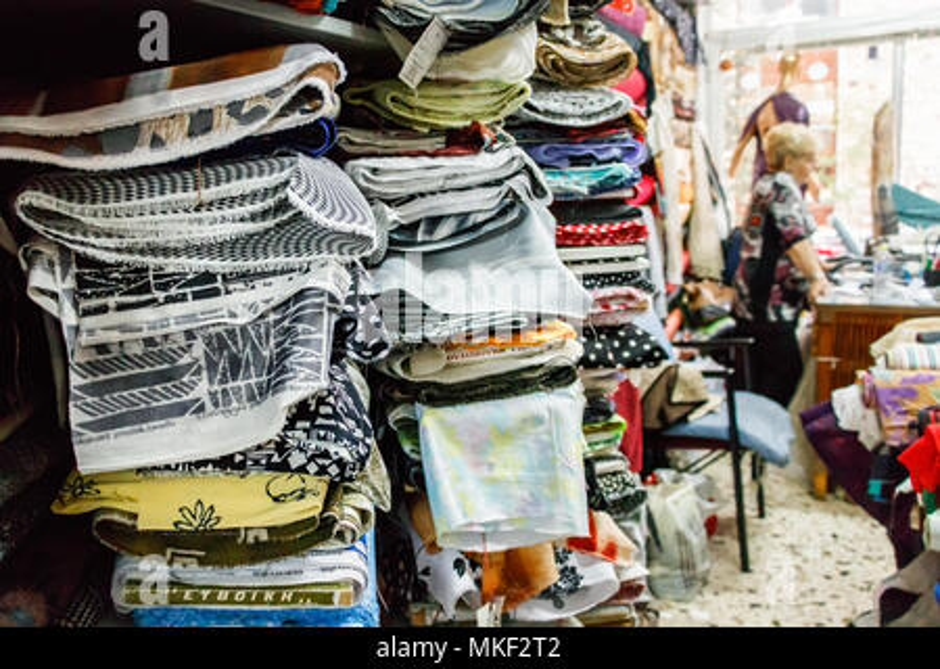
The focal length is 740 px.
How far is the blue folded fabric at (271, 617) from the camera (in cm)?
81.7
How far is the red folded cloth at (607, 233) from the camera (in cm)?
139.7
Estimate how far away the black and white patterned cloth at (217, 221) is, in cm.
72.8
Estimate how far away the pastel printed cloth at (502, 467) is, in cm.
108.7
